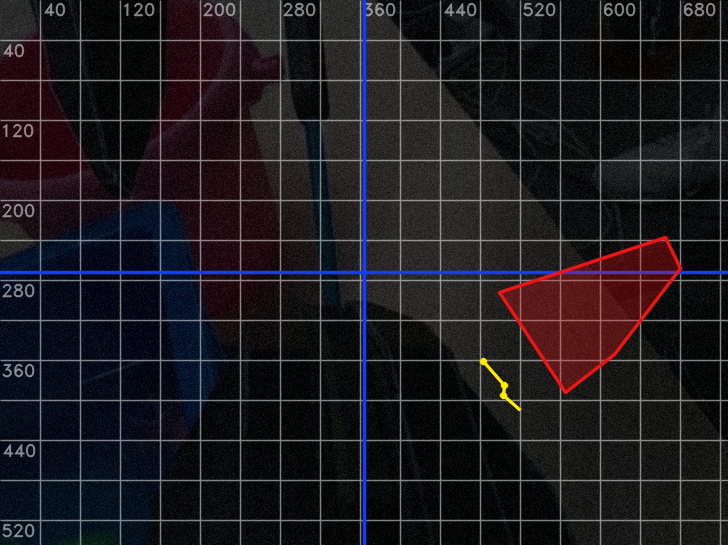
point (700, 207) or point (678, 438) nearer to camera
In this photo, of point (700, 207) and point (678, 438), the one closer to the camera is point (678, 438).
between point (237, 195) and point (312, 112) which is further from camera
Between point (237, 195) and point (312, 112), the one lying at greater depth is point (237, 195).
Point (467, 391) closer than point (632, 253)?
yes
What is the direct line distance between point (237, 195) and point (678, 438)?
The direct distance between point (237, 195) and point (678, 438) works out to 0.163 meters.
